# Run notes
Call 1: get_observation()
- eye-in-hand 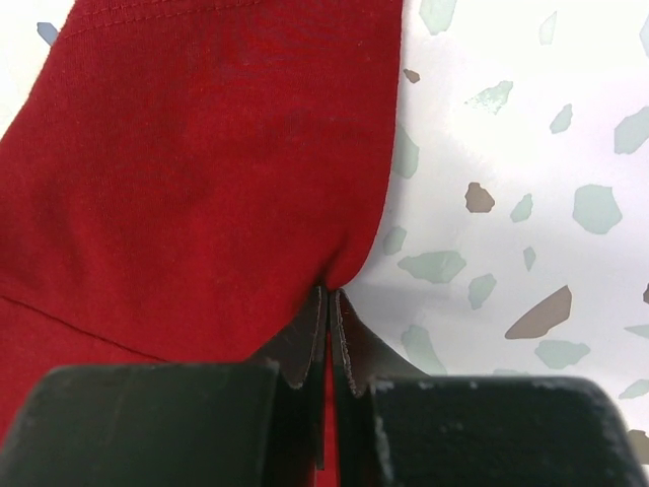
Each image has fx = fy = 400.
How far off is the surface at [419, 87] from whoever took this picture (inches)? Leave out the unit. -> 4.7
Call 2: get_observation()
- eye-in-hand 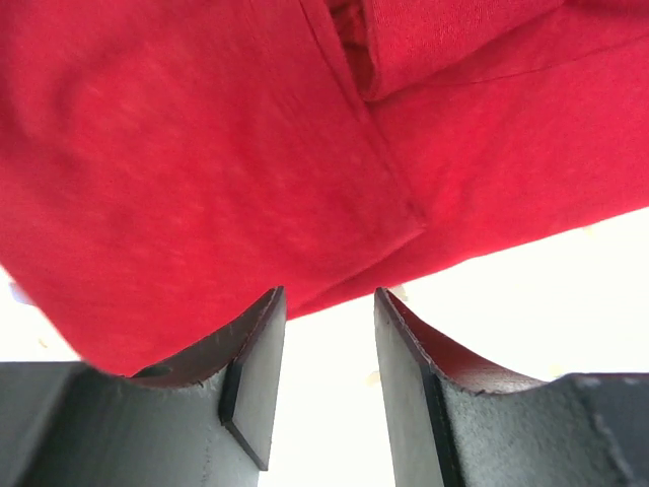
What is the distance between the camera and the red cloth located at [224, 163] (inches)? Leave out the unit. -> 7.3
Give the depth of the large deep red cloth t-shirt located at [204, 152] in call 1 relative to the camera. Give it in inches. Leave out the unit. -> 5.2
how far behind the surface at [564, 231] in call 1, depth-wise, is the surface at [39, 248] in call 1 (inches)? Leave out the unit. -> 0.9
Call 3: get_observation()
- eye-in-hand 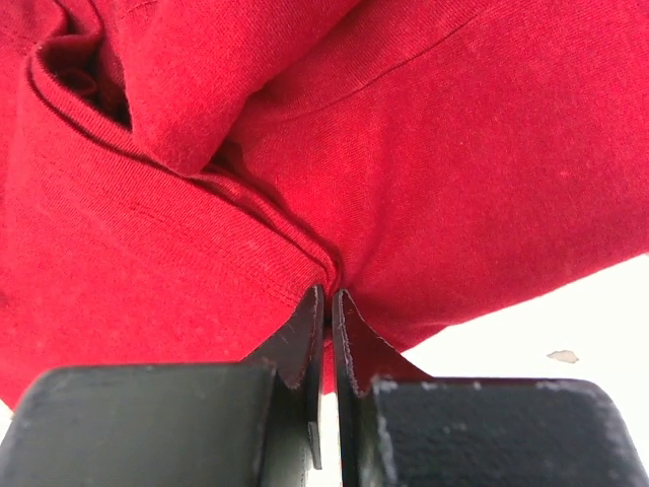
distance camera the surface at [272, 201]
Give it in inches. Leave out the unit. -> 5.2
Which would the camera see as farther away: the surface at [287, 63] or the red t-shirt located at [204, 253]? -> red t-shirt located at [204, 253]
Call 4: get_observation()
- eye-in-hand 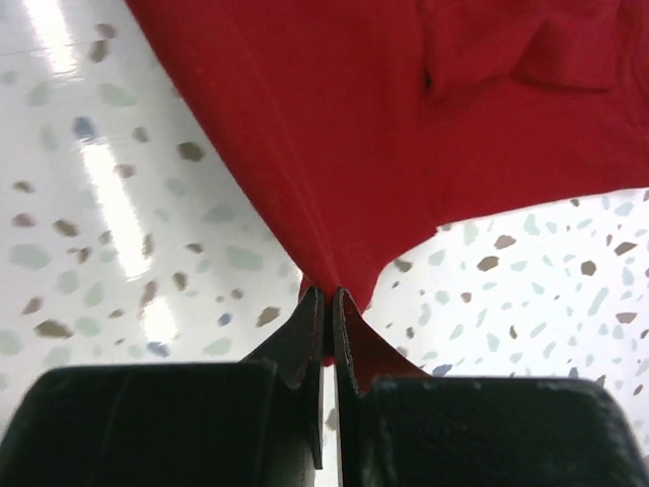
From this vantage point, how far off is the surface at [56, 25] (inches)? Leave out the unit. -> 8.9
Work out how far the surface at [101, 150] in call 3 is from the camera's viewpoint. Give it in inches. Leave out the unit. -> 4.8
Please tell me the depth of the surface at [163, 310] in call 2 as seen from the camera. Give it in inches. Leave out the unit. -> 8.2
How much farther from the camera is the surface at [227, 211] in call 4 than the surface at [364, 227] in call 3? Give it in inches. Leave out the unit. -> 5.7
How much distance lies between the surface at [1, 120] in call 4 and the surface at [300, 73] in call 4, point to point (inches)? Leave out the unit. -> 7.0
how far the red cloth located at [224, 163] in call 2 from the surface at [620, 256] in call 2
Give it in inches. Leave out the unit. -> 8.5
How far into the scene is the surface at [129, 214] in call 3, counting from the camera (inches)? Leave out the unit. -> 5.2
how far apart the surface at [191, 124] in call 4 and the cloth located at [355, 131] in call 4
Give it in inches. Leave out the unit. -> 4.3
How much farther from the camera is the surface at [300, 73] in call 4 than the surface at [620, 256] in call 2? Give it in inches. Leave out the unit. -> 1.7
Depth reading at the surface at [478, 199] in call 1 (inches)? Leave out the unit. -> 5.1
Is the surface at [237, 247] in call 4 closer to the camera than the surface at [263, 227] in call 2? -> Nope
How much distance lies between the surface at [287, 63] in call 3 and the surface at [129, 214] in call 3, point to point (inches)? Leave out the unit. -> 2.9
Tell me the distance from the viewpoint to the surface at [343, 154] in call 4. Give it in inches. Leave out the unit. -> 11.1
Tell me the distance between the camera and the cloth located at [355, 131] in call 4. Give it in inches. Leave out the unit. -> 11.1
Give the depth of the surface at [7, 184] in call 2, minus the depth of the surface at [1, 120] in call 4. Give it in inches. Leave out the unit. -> -2.1
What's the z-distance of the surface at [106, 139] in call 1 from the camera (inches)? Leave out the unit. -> 5.2
